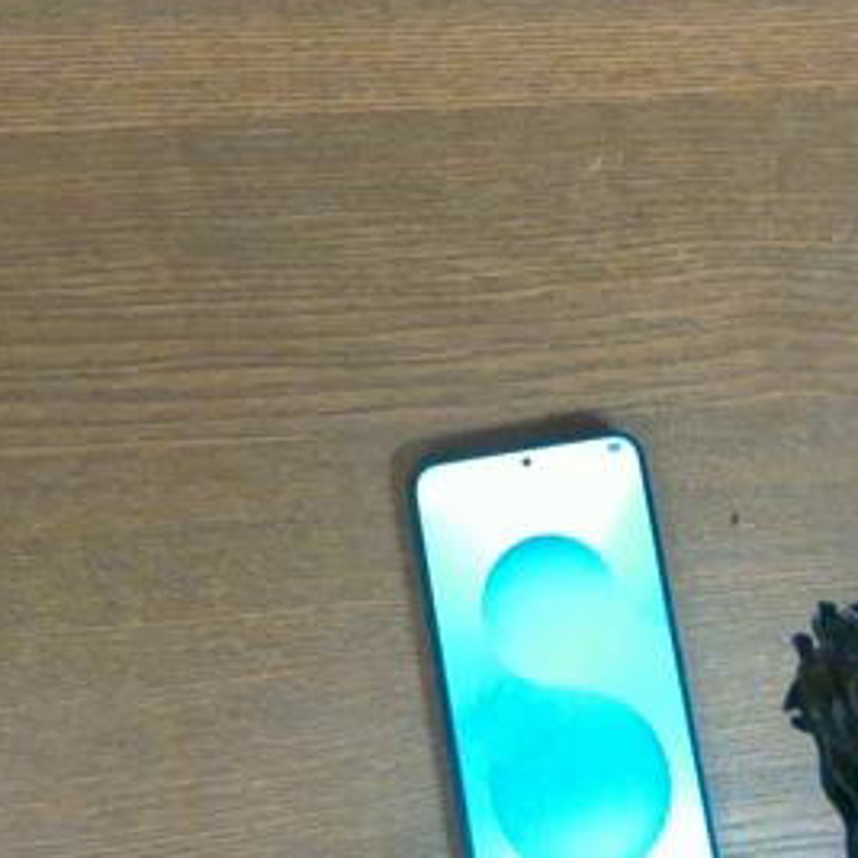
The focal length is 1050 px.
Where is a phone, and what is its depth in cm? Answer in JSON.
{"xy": [570, 715], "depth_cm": 31.7}
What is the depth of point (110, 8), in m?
0.35
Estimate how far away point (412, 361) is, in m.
0.34
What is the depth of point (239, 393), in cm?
33.4
